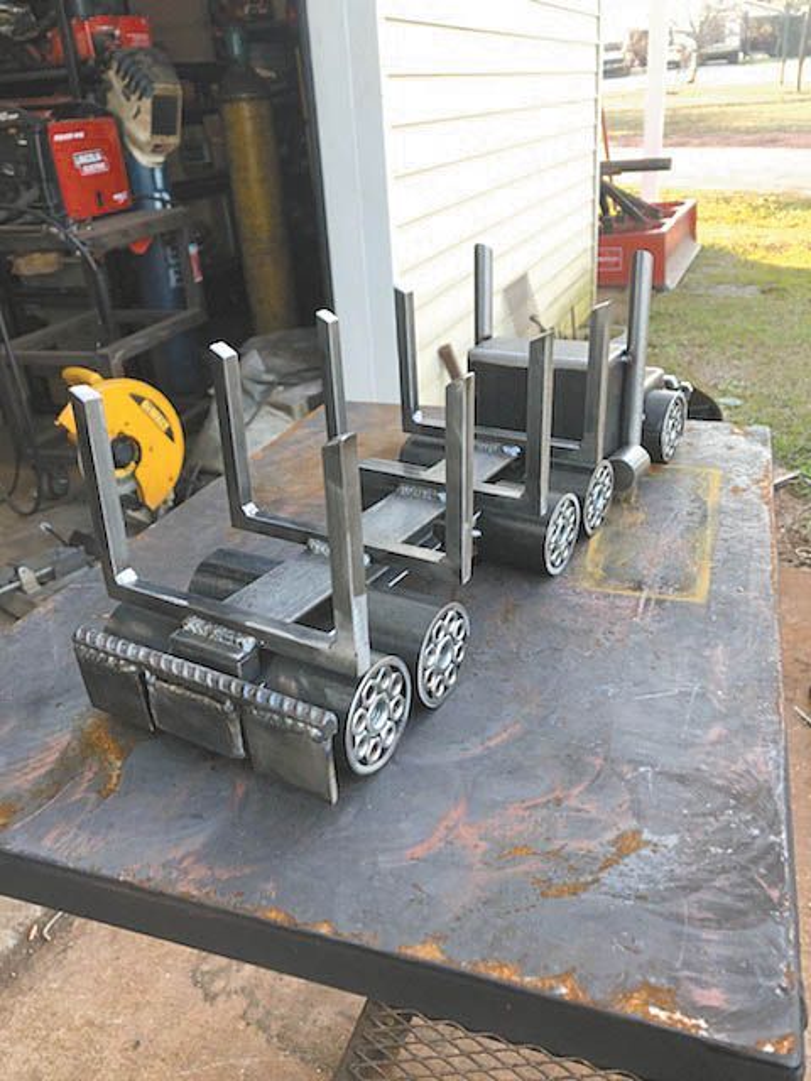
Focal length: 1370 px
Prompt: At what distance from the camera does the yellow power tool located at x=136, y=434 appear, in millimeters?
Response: Around 2975 mm.

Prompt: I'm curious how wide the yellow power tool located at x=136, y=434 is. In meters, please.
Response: Around 0.330 m.

